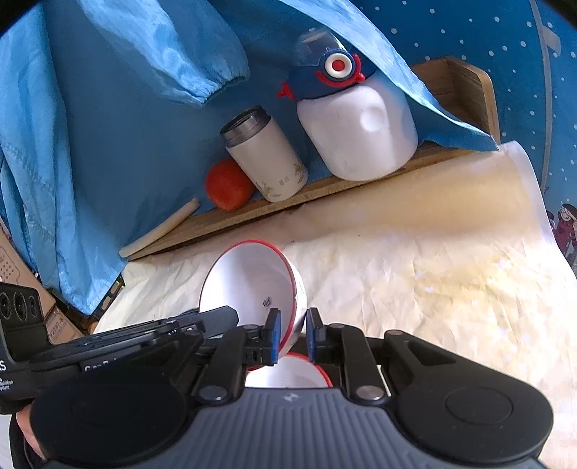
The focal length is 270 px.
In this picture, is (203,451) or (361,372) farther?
(361,372)

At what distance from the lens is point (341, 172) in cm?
26.8

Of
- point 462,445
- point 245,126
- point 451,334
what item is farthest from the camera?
point 245,126

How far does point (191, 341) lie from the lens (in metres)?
0.084

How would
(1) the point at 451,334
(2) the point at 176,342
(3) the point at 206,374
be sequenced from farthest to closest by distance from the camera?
(1) the point at 451,334 → (2) the point at 176,342 → (3) the point at 206,374

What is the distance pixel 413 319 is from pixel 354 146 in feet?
0.535

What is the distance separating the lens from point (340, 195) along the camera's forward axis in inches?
12.54

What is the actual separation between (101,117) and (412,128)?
46.7cm

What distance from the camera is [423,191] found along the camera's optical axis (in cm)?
24.7

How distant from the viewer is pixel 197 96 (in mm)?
206

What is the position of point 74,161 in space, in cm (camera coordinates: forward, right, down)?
(35.0, -40.1, -16.5)

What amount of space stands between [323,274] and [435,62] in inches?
12.06

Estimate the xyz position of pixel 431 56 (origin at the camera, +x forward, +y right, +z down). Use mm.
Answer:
(236, 177, -247)

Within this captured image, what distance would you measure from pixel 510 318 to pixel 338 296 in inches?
6.74

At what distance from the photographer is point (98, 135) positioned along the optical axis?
0.348 metres

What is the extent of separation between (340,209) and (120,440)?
319 millimetres

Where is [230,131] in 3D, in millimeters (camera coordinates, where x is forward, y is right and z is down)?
(259, -65, -127)

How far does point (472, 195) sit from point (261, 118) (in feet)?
0.754

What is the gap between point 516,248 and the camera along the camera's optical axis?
0.189 m

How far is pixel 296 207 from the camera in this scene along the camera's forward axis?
14.87 inches

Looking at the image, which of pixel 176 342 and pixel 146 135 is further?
pixel 146 135

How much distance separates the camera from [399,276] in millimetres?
247
